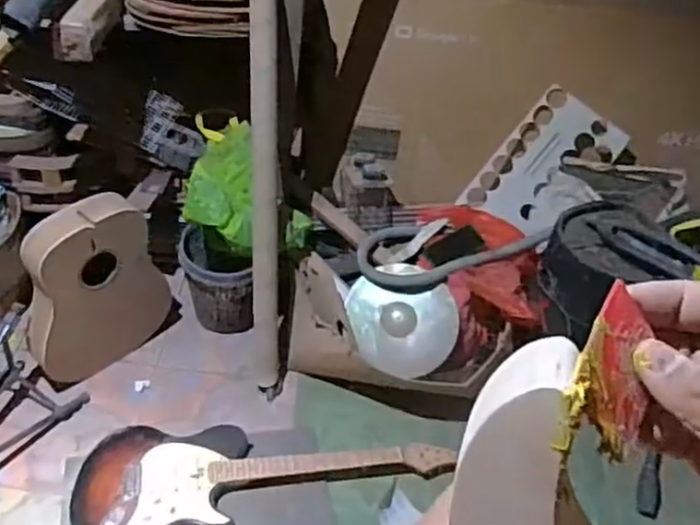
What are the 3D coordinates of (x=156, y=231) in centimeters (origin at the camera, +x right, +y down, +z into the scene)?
(-56.8, -9.6, 193.3)

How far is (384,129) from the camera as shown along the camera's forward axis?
2.04m

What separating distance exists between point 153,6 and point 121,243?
59.8 centimetres

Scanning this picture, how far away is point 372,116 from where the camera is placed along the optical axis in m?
2.02

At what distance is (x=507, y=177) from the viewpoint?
203.7 centimetres

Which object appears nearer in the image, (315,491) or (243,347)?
(315,491)

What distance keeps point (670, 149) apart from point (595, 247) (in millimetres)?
587

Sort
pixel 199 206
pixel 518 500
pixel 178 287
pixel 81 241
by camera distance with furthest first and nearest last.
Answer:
pixel 178 287
pixel 199 206
pixel 81 241
pixel 518 500

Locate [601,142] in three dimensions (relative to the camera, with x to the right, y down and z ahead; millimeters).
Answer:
(706, -349, 2007)

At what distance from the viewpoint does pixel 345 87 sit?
1996mm

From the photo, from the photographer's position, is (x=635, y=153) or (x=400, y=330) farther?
(x=635, y=153)

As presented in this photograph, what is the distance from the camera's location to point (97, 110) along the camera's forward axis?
6.187ft

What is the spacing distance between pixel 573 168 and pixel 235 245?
3.252 feet

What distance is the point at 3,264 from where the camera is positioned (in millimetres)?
1744

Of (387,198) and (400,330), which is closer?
(400,330)

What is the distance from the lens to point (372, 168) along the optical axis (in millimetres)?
2019

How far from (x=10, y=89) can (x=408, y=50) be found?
1.14m

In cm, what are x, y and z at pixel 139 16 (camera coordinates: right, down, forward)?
(-52.6, -61.8, 161.2)

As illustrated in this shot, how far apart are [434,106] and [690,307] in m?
1.81

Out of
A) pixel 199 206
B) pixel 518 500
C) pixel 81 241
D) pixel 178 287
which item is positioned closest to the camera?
pixel 518 500

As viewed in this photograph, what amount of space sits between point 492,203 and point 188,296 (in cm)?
92.3

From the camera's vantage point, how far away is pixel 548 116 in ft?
6.54

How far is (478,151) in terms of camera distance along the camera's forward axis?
2079 mm
